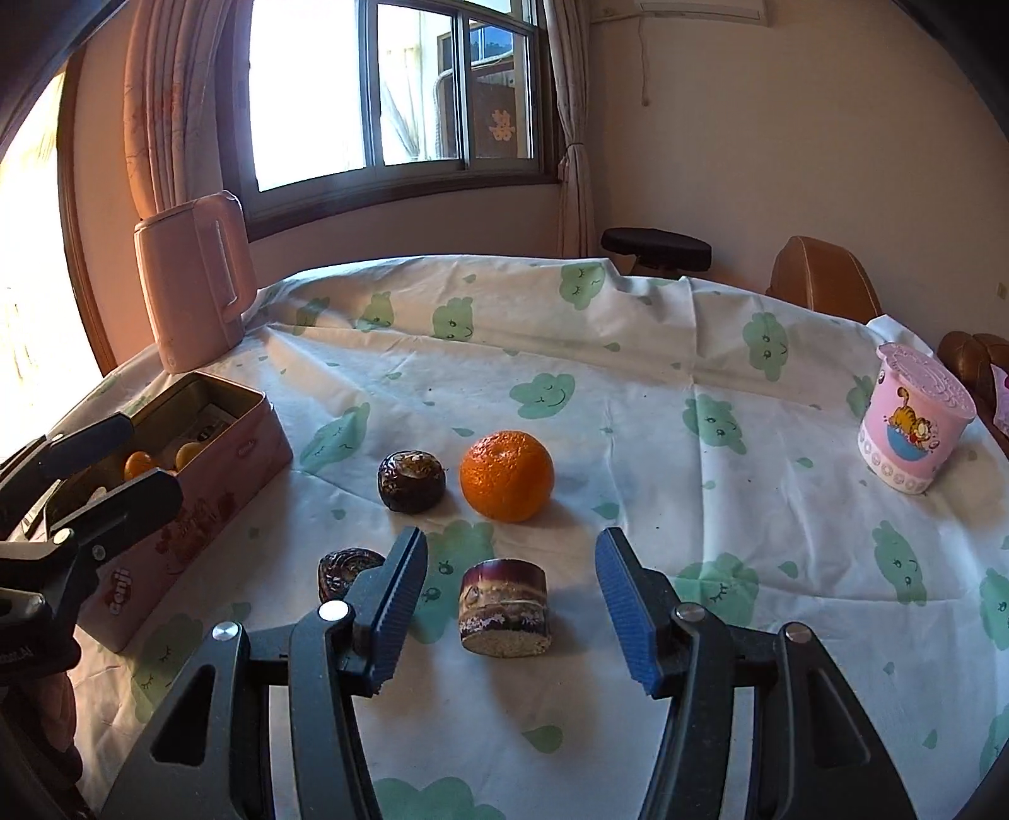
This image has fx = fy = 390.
[request] Width of the orange located at x=506, y=474 please. (in mm) Roughly is fine.
[reply] 45 mm
[request] How far are the cloth located at x=695, y=417 and the pink jug located at x=197, y=277 from each other, in mm? Roughly is fine.
[reply] 544 mm
[request] Pick the farther one: the pink jug located at x=197, y=277 or the cloth located at x=695, y=417.
[reply] the pink jug
